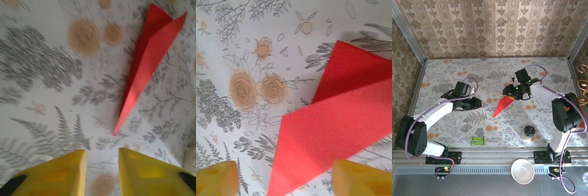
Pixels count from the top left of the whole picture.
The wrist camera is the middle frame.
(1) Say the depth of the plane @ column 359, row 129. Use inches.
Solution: 5.3 in
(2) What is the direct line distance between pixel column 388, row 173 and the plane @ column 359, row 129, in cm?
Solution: 6.0 cm
